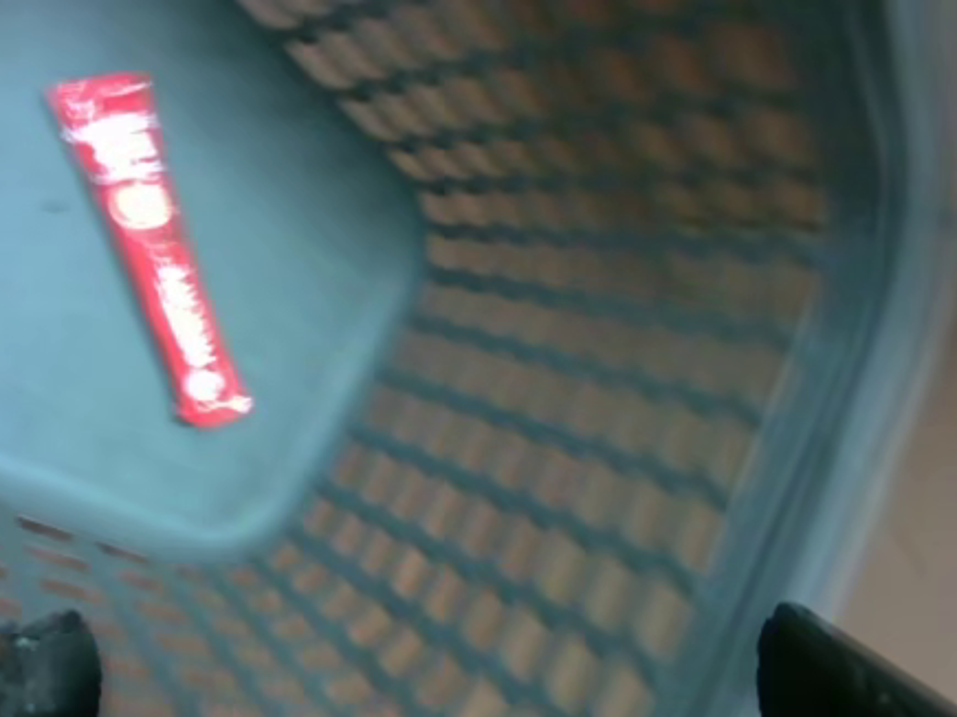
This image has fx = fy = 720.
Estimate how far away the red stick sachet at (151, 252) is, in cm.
29.8
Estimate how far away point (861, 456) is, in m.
0.26
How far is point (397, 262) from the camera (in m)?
0.39
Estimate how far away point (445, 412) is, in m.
0.36
